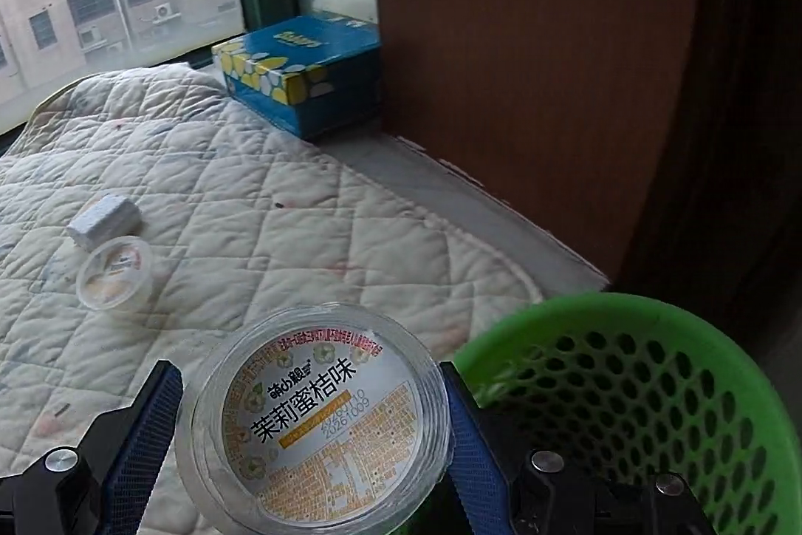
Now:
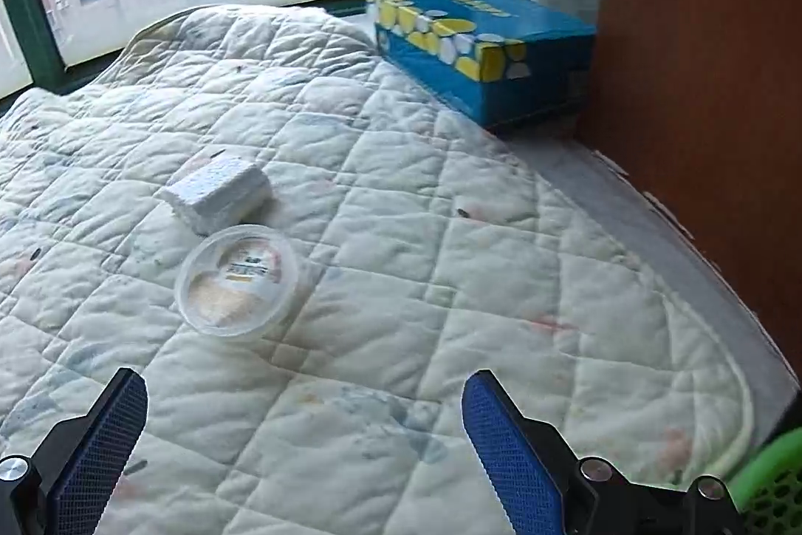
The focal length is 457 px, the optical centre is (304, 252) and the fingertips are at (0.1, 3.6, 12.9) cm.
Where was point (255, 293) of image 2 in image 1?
[125, 279]
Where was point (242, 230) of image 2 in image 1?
[116, 241]
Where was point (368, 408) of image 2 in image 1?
[207, 341]
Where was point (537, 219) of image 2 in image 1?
[337, 198]
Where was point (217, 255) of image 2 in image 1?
[102, 262]
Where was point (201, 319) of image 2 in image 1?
[93, 302]
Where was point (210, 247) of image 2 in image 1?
[96, 257]
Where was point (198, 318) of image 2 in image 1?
[91, 302]
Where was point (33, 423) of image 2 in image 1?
out of view
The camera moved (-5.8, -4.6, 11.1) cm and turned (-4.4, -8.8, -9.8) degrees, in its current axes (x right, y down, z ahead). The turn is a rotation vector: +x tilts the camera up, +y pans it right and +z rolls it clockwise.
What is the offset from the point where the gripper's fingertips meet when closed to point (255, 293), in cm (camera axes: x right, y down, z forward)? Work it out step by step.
In image 1: (125, 279)
Lens distortion: small
Corrected for the turn = (125, 279) rotated by (4.4, 8.8, 9.8) degrees = (203, 220)
Disparity in y = 220 - 293 = -73 px
Pixels from centre = 220 - 252 = -32 px
Depth = (focal length * move down - pixels from centre * move ahead) / disparity = (457 * (-4.6) - (-32) * 11.1) / (-73) = (-2102.2 - (-355.2)) / (-73) = -1747 / (-73) = 23.9 cm
Right of the camera = (x - centre x) * depth / focal length = (255 - 304) * 23.9 / 457 = -2.6 cm
Down from the camera = (y - centre y) * depth / focal length = (293 - 252) * 23.9 / 457 = 2.1 cm
Offset = (right, down, depth) - fingertips = (-2.6, 2.1, 23.9) - (0.1, 3.6, 12.9) = (-2.7, -1.5, 11.0) cm
Is that point where the fingertips would close? no
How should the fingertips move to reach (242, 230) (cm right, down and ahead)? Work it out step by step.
In image 1: (116, 241)
Lens distortion: too large to triangulate
Depth by eye ≈ 26.4 cm
Right of the camera = (x - centre x) * depth / focal length = (242 - 304) * 26.4 / 457 = -3.6 cm
Down from the camera = (y - centre y) * depth / focal length = (230 - 252) * 26.4 / 457 = -1.3 cm
Offset = (right, down, depth) - fingertips = (-3.6, -1.3, 26.4) - (0.1, 3.6, 12.9) = (-3.7, -4.9, 13.5) cm
Is that point where the fingertips would close? no
